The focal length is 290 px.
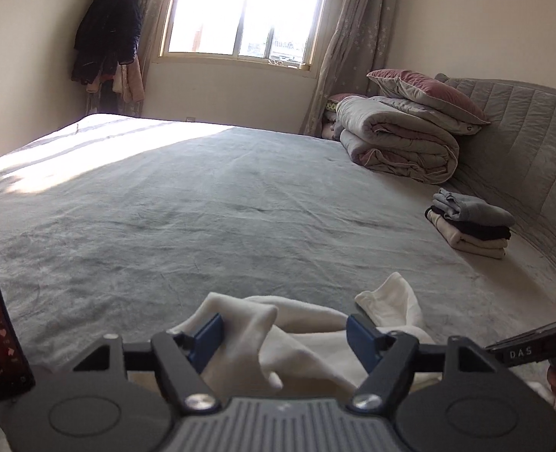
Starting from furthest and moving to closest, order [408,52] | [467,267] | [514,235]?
[408,52] > [514,235] > [467,267]

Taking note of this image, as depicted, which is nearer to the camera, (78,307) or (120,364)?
(120,364)

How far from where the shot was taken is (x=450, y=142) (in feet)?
3.551

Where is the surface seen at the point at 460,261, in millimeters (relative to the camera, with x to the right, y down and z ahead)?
(395, 69, 525)

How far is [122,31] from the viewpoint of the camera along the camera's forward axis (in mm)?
1603

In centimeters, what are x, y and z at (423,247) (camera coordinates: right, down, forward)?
(30.7, 4.1, 54.9)

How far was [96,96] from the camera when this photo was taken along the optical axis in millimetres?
1935

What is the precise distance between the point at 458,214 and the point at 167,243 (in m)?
0.597

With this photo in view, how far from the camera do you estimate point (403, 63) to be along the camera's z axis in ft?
6.504

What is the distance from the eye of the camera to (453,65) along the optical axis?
1.365m

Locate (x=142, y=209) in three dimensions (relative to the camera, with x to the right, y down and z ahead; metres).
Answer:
(-0.248, -0.034, 0.483)

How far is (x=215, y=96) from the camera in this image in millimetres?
2335

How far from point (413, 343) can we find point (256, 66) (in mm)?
2642

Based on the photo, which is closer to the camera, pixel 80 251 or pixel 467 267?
pixel 80 251

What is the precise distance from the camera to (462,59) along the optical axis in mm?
1272

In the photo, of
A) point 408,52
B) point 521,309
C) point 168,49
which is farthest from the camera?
point 168,49

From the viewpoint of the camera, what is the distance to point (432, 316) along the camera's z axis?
1.141 feet

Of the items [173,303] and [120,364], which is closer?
[120,364]

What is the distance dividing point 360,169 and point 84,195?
3.036ft

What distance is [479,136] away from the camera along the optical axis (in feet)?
3.518

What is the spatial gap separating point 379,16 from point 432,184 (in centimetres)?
201.9

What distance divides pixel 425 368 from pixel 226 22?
9.468 feet

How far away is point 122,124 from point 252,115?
1427mm
